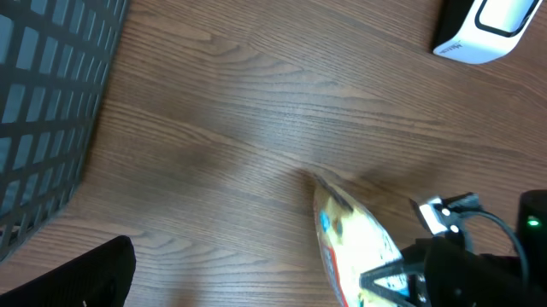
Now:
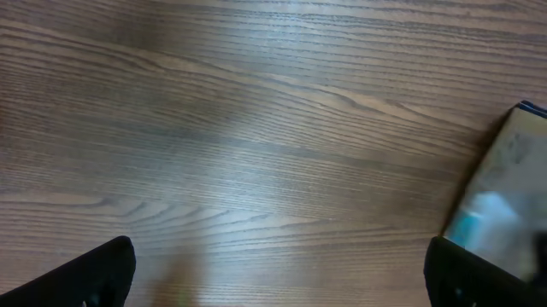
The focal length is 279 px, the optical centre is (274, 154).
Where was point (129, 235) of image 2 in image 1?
[155, 267]
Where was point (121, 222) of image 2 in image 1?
[152, 253]
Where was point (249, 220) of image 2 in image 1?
[253, 263]
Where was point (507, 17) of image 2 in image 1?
[438, 129]
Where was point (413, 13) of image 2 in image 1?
[376, 121]
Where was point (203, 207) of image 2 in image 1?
[218, 248]
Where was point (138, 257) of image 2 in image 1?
[157, 289]
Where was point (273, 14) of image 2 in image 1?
[287, 115]
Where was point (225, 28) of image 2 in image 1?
[255, 120]
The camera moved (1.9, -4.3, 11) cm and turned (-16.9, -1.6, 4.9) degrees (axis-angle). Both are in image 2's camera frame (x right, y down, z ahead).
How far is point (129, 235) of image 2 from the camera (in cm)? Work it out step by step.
Match in image 1: (155, 267)
Lens distortion: small
Without the rotation = (155, 267) rotated by (16.9, 1.6, -4.9) degrees = (178, 187)
Disparity in x = 178 - 129 = 49 px
Pixels from centre = 178 - 274 = -96 px
Depth = (focal length * move right - pixels from centre * move ahead) / disparity = (279 * 1.9 - (-96) * 11) / 49 = (530.1 - (-1056)) / 49 = 1586.1 / 49 = 32.4 cm
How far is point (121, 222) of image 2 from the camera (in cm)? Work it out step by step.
Match in image 1: (152, 253)
Lens distortion: small
Without the rotation = (152, 253) rotated by (16.9, 1.6, -4.9) degrees = (173, 175)
Disparity in x = 173 - 121 = 52 px
Pixels from centre = 173 - 274 = -101 px
Depth = (focal length * move right - pixels from centre * move ahead) / disparity = (279 * 1.9 - (-101) * 11) / 52 = (530.1 - (-1111)) / 52 = 1641.1 / 52 = 31.6 cm
